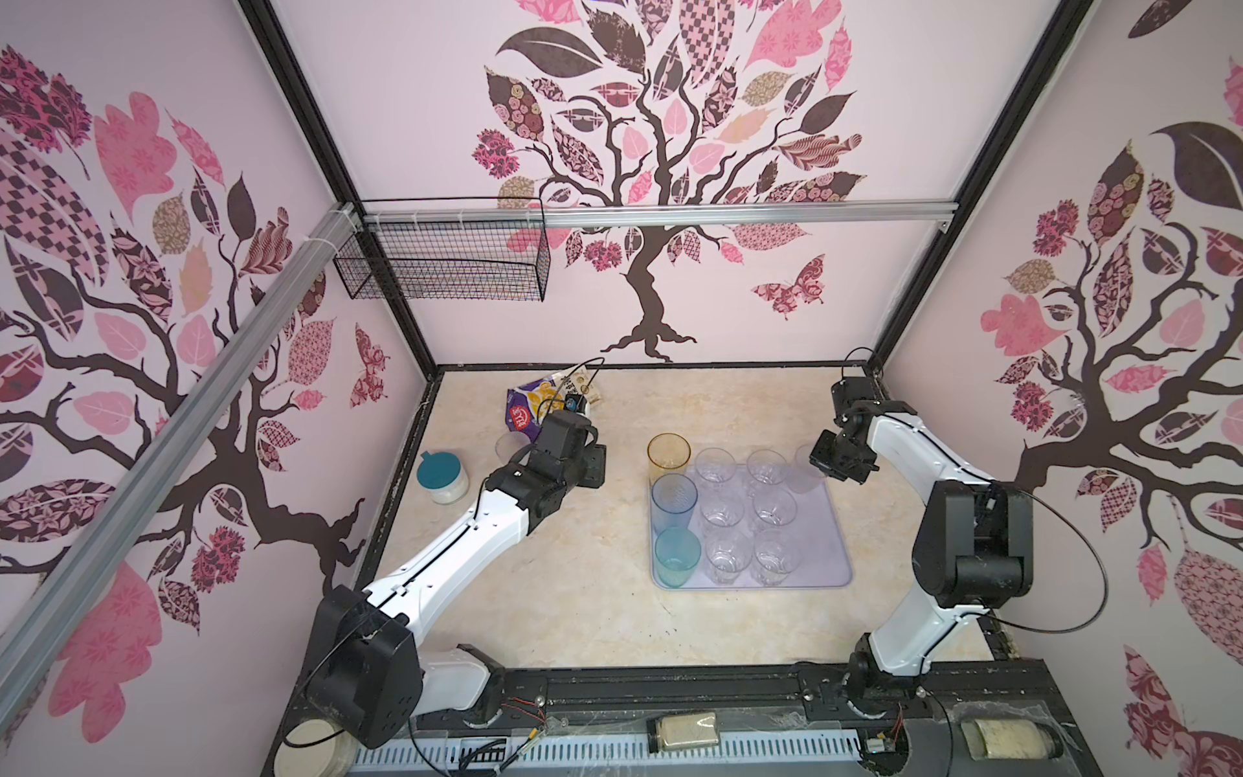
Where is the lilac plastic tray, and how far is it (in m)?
(744, 526), 0.949 m
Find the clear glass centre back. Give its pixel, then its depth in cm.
(777, 559), 89.3 cm
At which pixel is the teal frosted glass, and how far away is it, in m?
(677, 551), 0.897 m
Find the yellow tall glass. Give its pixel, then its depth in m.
(671, 454), 0.905 m
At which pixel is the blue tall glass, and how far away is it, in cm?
(669, 508), 81.7 cm
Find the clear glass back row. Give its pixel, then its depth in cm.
(770, 513), 95.6 cm
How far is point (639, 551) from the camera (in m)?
0.916
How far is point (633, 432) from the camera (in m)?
1.112
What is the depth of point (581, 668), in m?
0.799
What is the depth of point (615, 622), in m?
0.838
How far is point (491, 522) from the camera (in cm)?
52.6
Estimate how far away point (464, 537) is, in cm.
50.0
